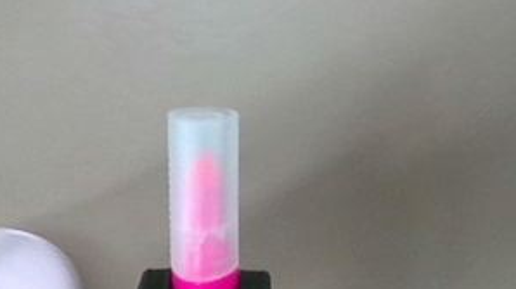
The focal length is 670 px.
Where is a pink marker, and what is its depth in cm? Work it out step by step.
Position in the image: (199, 132)
Edges: (174, 287), (238, 287)
Apparent size = 238 - 174 = 64 px
Actual size ≈ 1.4 cm
Distance from the camera = focal length · actual size / apparent size = 670 · 1.4 / 64 = 14.7 cm
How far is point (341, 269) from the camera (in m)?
0.386
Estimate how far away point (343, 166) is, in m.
0.382
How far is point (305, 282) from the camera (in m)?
0.389
